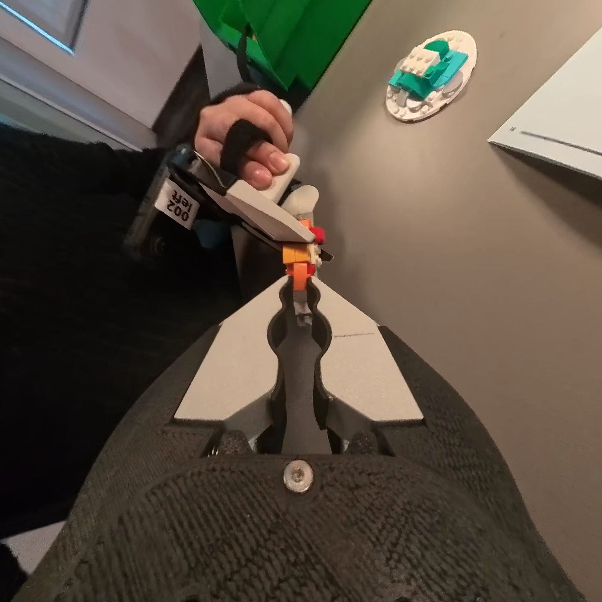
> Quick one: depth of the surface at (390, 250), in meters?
About 0.200 m
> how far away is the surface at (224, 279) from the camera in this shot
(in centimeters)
About 32.0 cm
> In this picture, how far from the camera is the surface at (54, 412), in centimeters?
About 20.0 cm
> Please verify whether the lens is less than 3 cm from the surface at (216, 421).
No
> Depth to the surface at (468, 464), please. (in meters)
About 0.055 m
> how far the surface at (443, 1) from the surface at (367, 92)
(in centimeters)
About 7.5 cm
